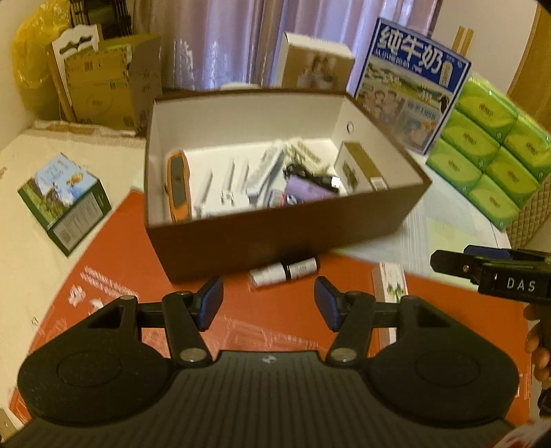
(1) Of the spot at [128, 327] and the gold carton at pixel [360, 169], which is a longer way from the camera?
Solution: The gold carton at pixel [360, 169]
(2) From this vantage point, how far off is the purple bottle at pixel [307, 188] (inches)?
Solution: 14.8 in
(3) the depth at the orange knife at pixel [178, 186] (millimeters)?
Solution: 352 mm
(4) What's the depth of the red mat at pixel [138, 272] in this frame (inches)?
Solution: 11.2 in
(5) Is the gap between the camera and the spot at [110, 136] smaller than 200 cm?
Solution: Yes
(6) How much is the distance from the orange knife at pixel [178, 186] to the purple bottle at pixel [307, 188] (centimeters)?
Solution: 18.7 cm
